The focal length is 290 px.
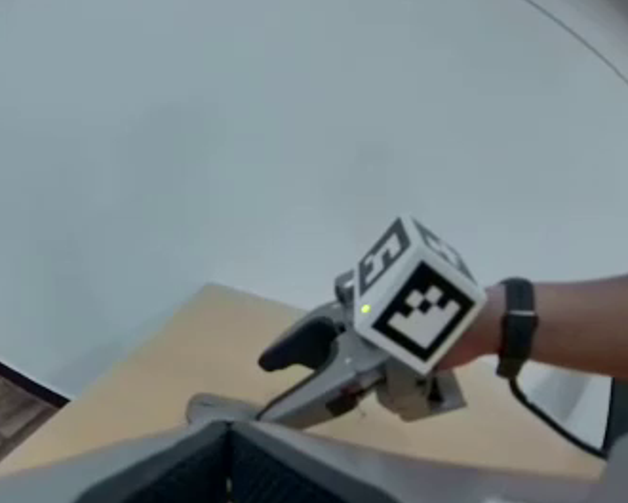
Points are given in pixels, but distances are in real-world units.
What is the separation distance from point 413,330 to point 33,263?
113.6 cm

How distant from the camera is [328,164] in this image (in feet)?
2.657

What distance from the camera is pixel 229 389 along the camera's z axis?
344 mm

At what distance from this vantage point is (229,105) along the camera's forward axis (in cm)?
75.6

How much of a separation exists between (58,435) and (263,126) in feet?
2.666

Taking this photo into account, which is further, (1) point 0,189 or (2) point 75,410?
(1) point 0,189

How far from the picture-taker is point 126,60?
692 millimetres

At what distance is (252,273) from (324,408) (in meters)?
0.621

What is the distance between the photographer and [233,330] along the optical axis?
0.526 metres

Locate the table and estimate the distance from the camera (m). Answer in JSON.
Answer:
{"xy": [166, 351], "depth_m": 0.371}

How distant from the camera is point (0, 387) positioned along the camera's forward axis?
2.127 feet

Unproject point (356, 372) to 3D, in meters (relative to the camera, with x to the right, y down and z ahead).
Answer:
(0.033, 0.084, 0.201)

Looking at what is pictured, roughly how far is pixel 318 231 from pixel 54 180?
34.23 inches

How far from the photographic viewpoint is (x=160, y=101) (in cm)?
72.3

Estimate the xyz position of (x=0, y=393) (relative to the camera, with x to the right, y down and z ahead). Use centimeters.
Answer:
(-125.2, 59.2, 63.1)

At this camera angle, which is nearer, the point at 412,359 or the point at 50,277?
the point at 412,359

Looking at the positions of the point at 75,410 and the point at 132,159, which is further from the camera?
the point at 132,159

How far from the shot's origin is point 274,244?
0.802 m
